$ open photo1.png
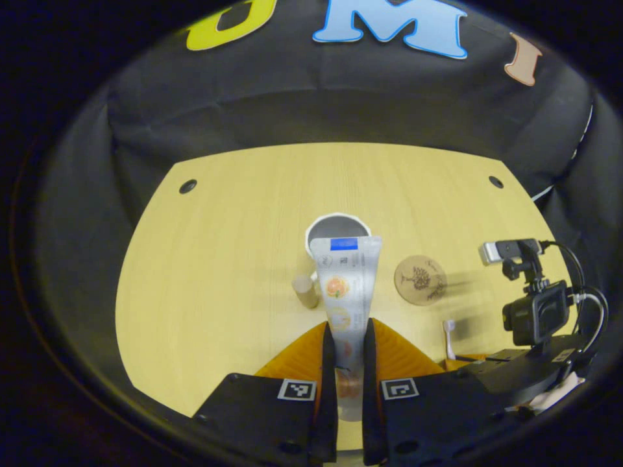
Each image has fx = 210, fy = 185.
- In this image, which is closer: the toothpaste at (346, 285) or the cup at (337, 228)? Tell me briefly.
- Closer: the toothpaste
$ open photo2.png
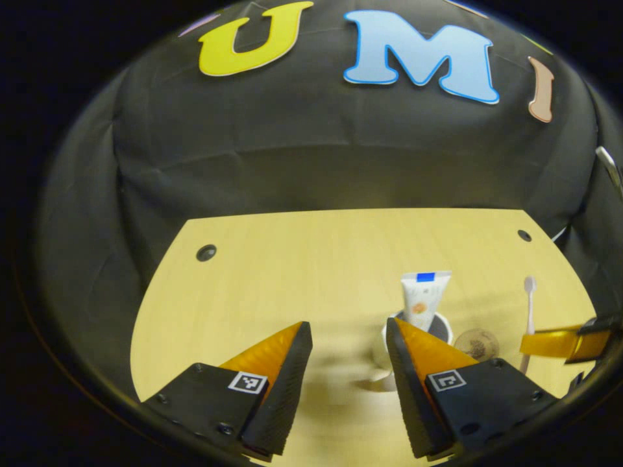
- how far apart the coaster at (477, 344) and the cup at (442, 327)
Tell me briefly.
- About 15.5 cm apart.
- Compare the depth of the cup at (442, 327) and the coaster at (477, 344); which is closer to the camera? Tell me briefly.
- The nearer one is the cup.
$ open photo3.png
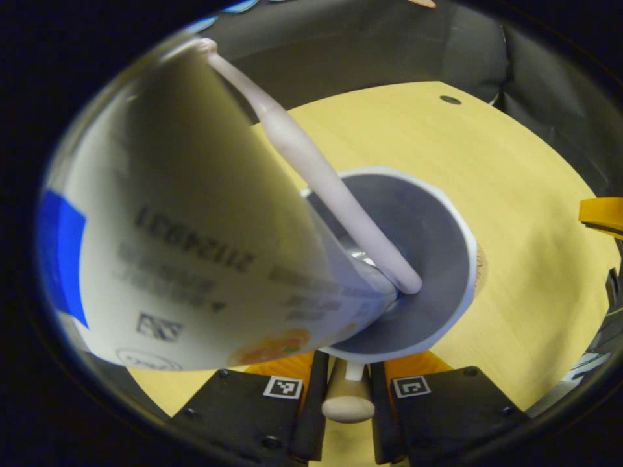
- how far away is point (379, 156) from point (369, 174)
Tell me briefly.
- Estimated: 22.6 cm.
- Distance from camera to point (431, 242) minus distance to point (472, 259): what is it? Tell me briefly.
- Point (431, 242) is 2.6 cm farther back.
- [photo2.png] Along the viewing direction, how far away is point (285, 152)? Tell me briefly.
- Depth: 49.1 cm.
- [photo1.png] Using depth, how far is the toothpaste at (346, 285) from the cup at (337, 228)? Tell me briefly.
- Somewhere around 20.5 cm.
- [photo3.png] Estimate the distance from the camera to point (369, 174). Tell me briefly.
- It's 8.5 cm away.
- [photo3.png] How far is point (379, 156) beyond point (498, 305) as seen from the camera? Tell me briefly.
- Just about 12.6 cm.
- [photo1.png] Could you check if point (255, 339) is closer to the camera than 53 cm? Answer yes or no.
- yes
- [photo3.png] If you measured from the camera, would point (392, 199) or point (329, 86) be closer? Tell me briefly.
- Going with point (392, 199).
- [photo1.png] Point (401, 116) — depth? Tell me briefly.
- I'd estimate 45.7 cm.
